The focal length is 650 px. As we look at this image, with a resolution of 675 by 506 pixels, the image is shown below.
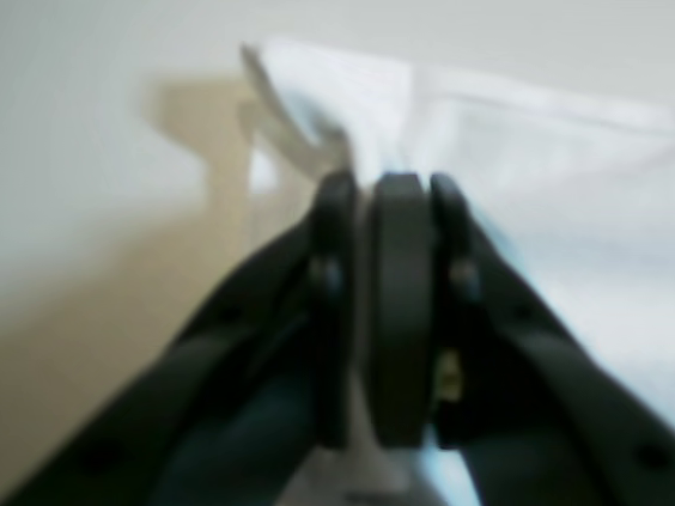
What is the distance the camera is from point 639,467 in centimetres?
6.1

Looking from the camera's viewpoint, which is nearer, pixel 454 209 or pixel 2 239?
pixel 454 209

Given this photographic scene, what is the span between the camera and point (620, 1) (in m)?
0.158

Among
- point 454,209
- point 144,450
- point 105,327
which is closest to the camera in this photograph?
point 144,450

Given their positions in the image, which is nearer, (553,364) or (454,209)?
(553,364)

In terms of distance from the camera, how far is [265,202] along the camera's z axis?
0.153 m

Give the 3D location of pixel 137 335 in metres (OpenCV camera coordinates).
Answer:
(-0.045, 0.019, 0.153)

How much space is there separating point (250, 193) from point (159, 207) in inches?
0.86

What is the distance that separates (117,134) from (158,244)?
0.093 feet

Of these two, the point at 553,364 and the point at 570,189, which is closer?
the point at 553,364

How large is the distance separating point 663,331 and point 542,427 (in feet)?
0.265

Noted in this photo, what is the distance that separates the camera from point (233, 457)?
0.078 meters

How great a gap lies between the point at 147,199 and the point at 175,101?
25 millimetres

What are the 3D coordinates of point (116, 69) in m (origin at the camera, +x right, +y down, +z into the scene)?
(-0.052, -0.044, 0.159)

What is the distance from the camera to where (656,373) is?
5.33 inches

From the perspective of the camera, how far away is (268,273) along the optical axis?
0.096 m

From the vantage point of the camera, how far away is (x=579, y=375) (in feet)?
0.241

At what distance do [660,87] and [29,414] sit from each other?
0.170 metres

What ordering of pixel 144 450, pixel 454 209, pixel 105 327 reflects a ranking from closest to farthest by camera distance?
pixel 144 450, pixel 454 209, pixel 105 327

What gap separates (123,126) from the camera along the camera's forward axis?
0.159 meters

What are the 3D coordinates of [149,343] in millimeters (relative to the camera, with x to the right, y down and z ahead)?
(-43, 21, 152)

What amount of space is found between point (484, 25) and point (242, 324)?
113 millimetres

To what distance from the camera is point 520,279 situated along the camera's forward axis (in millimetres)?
93
